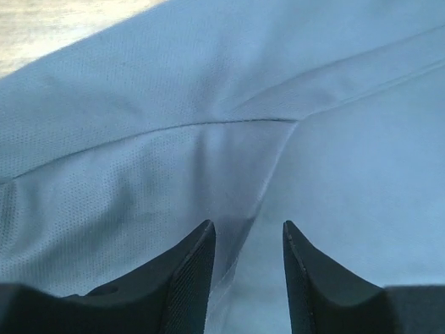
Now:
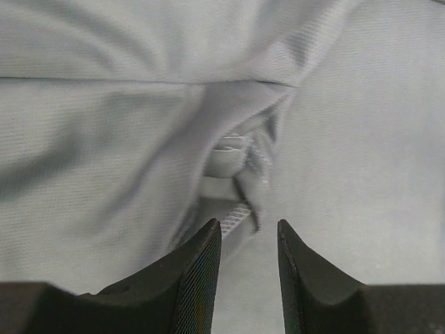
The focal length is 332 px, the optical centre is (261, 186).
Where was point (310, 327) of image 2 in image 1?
on the gripper
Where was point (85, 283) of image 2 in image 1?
[239, 332]
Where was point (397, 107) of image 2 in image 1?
[437, 110]
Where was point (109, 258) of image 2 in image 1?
[250, 309]
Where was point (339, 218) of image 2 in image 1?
[417, 217]
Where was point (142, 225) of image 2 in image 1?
[265, 278]
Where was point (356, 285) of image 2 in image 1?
on the gripper
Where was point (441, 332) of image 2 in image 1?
on the gripper
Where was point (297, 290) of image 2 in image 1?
on the gripper
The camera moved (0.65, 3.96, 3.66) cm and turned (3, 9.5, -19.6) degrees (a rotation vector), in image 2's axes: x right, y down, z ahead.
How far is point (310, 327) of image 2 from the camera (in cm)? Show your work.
Same point in image 1: it moves with the camera, so can't triangulate
Estimated depth: about 5.3 cm
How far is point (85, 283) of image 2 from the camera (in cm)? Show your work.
Same point in image 1: (239, 332)
Lens distortion: small
Corrected for the turn = (239, 332) rotated by (-3, -9.5, 19.6) degrees = (128, 332)
Parallax in y = 332 - 283 = 49 px
Pixels from centre = 332 - 186 = 146 px
Depth = (focal length * move down - pixels from centre * move ahead) / parallax = (332 * 3.96 - 146 * 3.66) / 49 = (1314.72 - 534.36) / 49 = 780.36 / 49 = 15.9 cm
